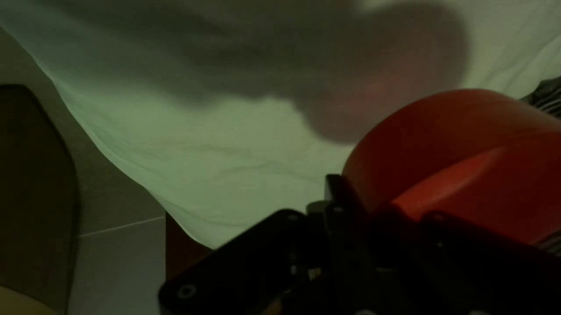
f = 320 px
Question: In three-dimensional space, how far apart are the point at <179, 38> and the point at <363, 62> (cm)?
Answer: Approximately 11.4cm.

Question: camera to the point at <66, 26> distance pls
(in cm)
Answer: Approximately 17.7cm.

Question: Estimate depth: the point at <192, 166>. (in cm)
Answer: Approximately 27.4cm.

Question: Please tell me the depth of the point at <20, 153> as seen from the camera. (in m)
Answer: Approximately 0.892m.

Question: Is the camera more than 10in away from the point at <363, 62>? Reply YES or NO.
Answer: NO.

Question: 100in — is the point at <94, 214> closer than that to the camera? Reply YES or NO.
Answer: YES.

